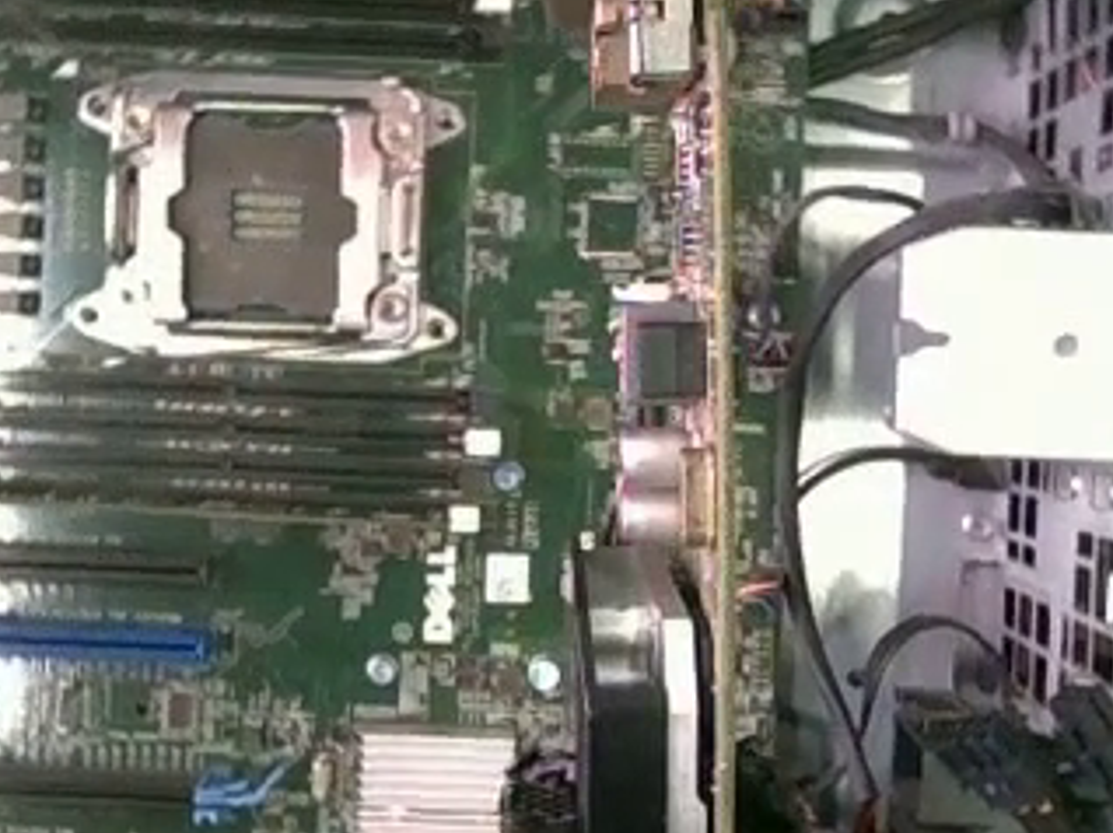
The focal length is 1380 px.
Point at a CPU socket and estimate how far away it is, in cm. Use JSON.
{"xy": [264, 197], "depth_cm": 36.9}
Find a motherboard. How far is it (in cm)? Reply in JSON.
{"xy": [211, 323], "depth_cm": 36.8}
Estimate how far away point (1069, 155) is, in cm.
34.8
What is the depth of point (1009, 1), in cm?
38.0
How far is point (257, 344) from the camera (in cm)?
37.0
